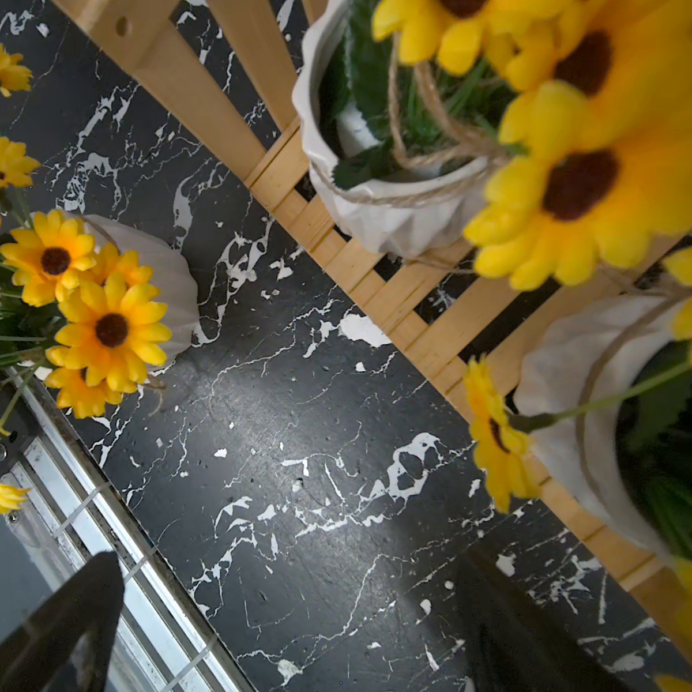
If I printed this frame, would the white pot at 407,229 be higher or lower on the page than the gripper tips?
Higher
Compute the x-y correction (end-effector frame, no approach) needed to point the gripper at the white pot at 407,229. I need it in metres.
Right: 0.046 m; up: 0.059 m
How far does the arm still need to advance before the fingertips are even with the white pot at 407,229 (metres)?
About 0.098 m
